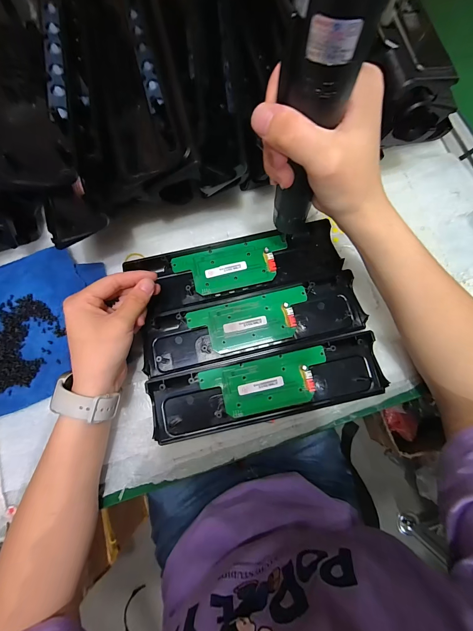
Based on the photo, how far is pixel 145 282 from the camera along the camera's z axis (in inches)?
11.34

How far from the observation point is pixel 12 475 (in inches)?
11.76

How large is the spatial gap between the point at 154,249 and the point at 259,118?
8.56 inches

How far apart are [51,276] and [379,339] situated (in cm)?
38.9

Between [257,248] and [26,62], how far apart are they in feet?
0.873

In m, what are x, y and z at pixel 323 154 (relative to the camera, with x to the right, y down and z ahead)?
(0.051, -0.094, 0.164)

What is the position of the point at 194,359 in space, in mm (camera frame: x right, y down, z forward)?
(-47, 50, 315)

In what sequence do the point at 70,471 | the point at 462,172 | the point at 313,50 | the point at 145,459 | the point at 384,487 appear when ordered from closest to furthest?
1. the point at 313,50
2. the point at 70,471
3. the point at 145,459
4. the point at 462,172
5. the point at 384,487

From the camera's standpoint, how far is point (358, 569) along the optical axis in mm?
234

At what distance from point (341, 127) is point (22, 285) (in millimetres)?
367

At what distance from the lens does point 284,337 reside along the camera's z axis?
0.311 meters

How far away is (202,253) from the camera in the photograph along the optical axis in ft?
1.103

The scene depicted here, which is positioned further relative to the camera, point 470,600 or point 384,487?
point 384,487

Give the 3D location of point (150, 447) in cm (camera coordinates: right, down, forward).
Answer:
(-9.1, 14.1, 29.7)

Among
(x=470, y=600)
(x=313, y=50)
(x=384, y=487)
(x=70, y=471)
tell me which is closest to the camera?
(x=313, y=50)

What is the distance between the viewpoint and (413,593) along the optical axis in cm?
20.4

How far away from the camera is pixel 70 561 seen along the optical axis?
25.3 cm

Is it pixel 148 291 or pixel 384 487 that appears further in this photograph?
pixel 384 487

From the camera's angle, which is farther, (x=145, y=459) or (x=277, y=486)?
(x=277, y=486)

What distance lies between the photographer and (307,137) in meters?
0.159

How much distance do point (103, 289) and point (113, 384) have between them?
0.295ft

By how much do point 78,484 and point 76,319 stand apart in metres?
0.149

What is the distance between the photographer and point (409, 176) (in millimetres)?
358
